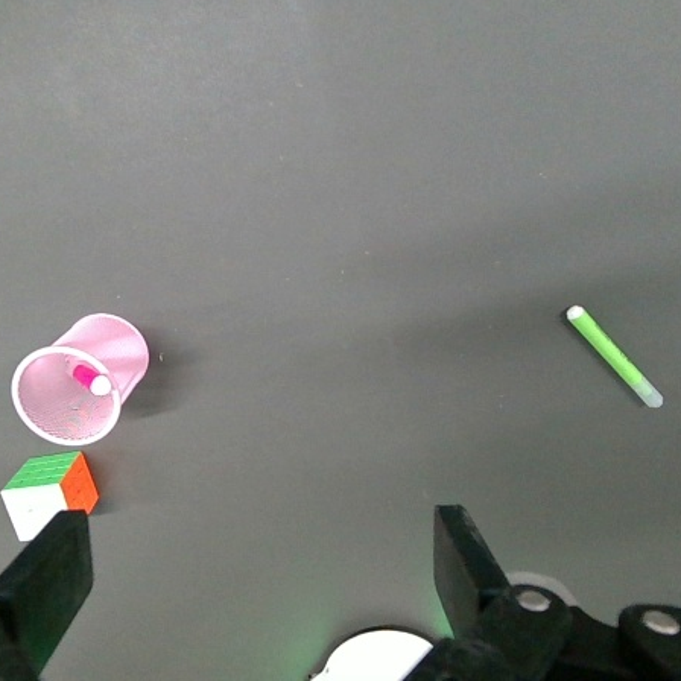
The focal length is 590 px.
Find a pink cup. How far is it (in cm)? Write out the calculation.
Position in the image: (123, 351)
Opposite edges: (26, 423), (145, 340)
Apparent size = sqrt((145 - 26)^2 + (423 - 340)^2) = 145 px
Real size ≈ 12.9 cm
Distance from the camera = focal length * real size / apparent size = 590 * 12.9 / 145 = 52.5 cm
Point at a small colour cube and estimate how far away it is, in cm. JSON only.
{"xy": [50, 493], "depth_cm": 55.1}
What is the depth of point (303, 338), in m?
0.556
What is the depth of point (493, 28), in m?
0.462
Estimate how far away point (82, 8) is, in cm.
47.1
